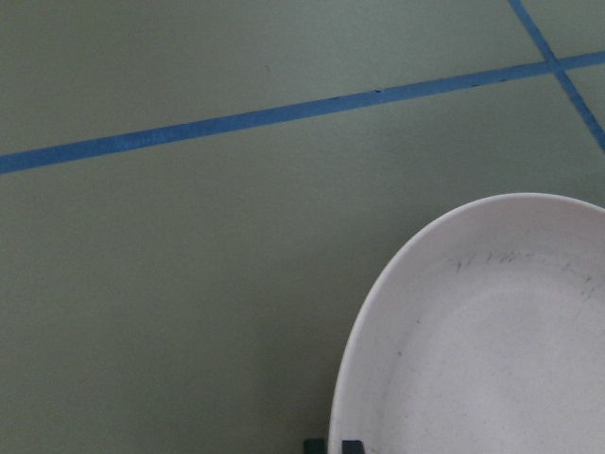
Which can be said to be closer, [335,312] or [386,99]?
[335,312]

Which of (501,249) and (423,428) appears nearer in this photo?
(423,428)

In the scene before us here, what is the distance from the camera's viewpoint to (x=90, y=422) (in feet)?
0.576

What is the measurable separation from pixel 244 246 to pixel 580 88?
25.5 centimetres

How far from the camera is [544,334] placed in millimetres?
215

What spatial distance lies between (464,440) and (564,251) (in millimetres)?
103

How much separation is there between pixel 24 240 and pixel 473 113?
0.834 feet

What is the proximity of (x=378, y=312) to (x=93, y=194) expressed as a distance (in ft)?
0.475

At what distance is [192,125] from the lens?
235mm

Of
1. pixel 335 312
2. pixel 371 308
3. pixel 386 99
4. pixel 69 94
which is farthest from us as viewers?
pixel 386 99

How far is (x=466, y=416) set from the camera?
19.5cm

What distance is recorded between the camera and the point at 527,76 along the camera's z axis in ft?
0.960

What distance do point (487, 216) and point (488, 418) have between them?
0.299 ft

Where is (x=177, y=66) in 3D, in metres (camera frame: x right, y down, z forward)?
(-0.071, -0.092, 0.248)

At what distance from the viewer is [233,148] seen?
0.234m

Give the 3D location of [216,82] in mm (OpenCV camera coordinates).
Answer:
(-49, -83, 248)

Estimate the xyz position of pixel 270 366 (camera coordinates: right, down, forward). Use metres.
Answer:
(-0.014, 0.060, 0.194)

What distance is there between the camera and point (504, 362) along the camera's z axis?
20.7cm

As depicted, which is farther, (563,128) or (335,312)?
(563,128)

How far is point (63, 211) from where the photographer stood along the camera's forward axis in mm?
206

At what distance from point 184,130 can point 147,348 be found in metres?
0.112

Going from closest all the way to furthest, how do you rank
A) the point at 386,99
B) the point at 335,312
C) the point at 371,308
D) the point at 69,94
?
the point at 371,308, the point at 335,312, the point at 69,94, the point at 386,99

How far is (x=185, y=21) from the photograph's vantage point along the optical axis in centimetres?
26.1
